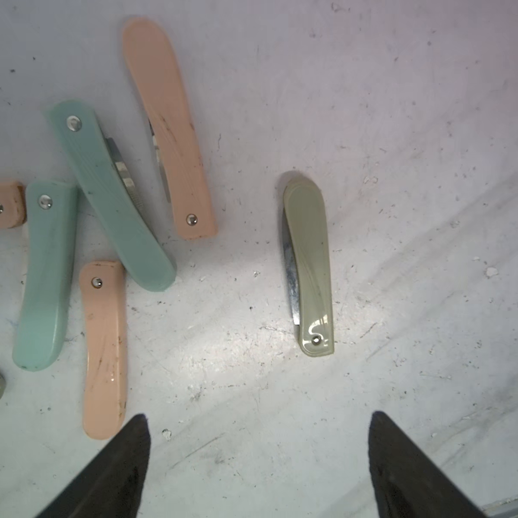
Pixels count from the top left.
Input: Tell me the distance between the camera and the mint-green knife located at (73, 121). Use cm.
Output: Its depth is about 13.8 centimetres.
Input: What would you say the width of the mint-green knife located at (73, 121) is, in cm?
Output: I'd estimate 1.9 centimetres.
